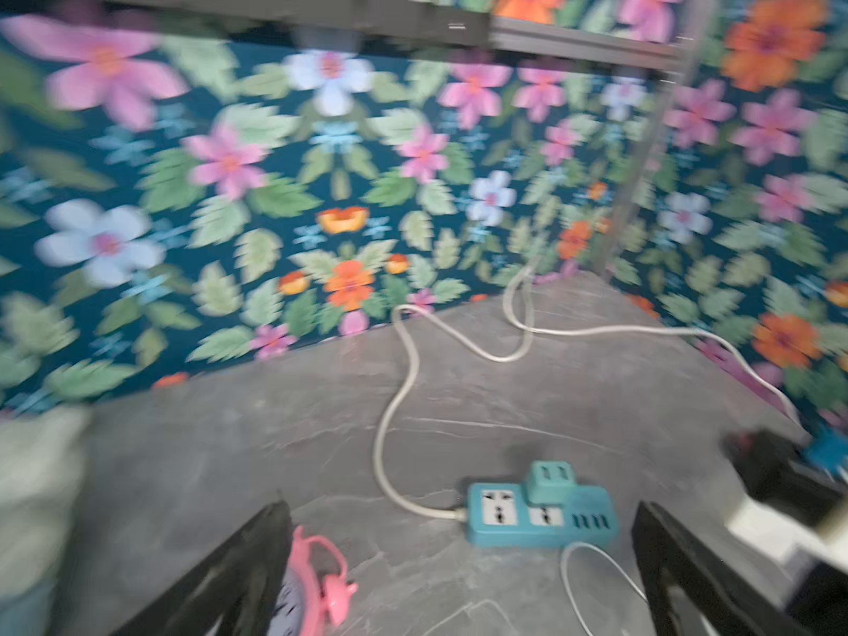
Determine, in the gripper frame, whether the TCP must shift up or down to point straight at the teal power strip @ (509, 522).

down

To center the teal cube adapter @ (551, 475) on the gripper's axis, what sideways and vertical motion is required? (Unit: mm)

85 mm to the right; 210 mm down

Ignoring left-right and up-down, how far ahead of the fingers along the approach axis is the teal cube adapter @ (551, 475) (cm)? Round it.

roughly 19 cm

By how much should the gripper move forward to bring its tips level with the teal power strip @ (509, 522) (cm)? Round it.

roughly 18 cm

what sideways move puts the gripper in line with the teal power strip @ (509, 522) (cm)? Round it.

4 cm to the right

